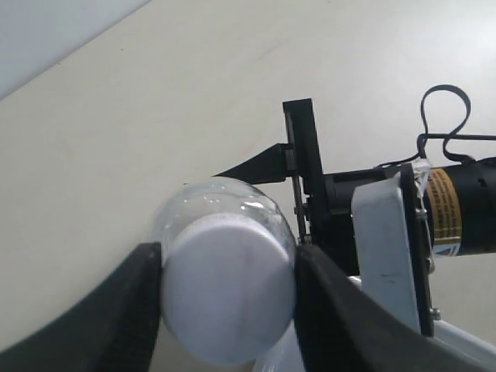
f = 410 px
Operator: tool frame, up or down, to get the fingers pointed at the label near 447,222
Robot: down
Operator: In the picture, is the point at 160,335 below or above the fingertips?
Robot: below
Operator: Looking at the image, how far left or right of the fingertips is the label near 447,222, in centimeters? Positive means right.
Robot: +12.2
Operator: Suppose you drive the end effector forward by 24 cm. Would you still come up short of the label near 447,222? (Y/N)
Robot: N
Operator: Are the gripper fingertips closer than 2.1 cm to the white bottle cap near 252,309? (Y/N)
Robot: N
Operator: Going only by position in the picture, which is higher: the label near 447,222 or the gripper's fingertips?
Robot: the label near 447,222
